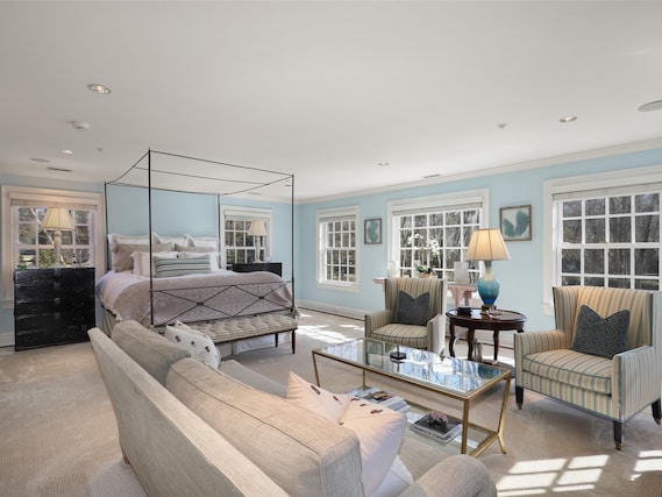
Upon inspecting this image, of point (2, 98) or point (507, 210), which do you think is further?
point (507, 210)

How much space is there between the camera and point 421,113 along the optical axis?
9.69 feet

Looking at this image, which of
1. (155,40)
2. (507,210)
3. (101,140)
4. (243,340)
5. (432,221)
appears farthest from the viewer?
(432,221)

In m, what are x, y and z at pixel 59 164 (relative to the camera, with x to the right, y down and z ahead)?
(-3.39, -1.05, 4.37)

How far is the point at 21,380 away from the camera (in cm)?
336

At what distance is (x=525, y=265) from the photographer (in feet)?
15.4

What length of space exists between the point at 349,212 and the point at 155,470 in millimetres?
5985

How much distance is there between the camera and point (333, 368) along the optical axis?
3803 mm

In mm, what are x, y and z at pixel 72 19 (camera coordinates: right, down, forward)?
(-1227, -1088, 1664)

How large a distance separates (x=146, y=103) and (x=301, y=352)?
10.2 ft

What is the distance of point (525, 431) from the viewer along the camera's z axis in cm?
257

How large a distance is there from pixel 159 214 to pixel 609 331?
5844 millimetres

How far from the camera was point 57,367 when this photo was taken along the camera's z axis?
374 cm

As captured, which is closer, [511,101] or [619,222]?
[511,101]

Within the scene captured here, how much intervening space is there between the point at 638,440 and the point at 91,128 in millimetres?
4810

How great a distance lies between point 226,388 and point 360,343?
228cm

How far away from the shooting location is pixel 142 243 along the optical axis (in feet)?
17.1

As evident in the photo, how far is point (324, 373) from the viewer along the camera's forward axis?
3660 millimetres

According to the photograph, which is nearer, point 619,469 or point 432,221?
point 619,469

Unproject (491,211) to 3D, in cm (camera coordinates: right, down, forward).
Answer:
(216, -50, 497)

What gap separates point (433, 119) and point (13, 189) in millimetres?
5210

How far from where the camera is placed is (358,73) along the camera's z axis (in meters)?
2.28

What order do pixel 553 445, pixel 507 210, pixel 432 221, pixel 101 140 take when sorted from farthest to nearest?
1. pixel 432 221
2. pixel 507 210
3. pixel 101 140
4. pixel 553 445
